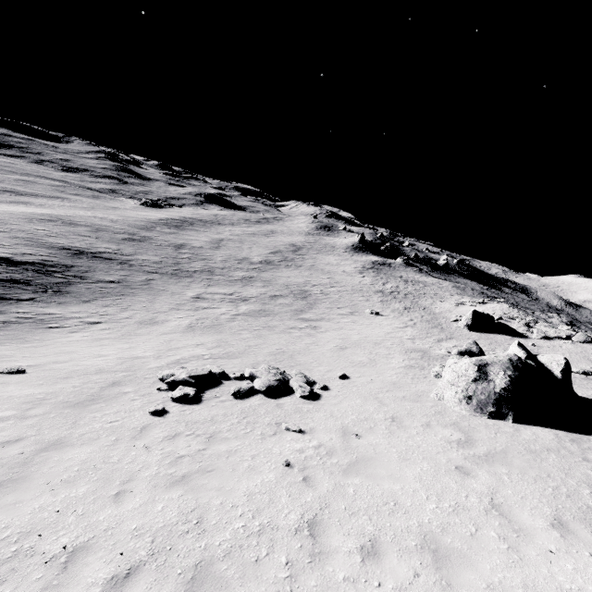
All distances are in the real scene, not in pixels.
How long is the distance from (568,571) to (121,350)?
1850 centimetres

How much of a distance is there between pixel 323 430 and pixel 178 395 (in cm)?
553

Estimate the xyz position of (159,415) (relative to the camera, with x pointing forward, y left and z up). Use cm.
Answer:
(1002, 462, -405)

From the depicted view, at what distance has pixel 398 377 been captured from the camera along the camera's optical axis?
15.2m

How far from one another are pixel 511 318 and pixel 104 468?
40.4 metres

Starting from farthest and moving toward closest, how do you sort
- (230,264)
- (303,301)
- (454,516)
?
(230,264) > (303,301) > (454,516)

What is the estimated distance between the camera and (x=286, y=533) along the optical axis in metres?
5.68

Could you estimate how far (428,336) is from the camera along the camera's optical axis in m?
28.1

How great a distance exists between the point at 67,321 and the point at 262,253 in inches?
1734

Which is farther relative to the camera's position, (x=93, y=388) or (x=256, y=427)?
(x=93, y=388)

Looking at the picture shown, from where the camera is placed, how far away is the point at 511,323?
3294 centimetres

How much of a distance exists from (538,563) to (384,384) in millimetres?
8954

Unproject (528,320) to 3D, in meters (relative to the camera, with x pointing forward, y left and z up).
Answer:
(32.97, -25.91, -2.73)

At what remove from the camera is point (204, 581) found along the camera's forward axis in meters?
4.71

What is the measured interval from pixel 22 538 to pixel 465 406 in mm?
13182

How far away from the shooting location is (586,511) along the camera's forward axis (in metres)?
6.58

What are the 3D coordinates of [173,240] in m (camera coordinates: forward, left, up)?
(56.88, 23.55, 10.58)

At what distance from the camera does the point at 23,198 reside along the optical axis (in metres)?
71.3

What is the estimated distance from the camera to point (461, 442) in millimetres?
9312

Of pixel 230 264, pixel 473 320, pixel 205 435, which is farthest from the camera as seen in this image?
pixel 230 264

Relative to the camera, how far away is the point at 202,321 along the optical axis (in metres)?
24.5

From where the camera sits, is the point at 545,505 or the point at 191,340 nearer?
the point at 545,505

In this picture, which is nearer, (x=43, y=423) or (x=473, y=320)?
(x=43, y=423)
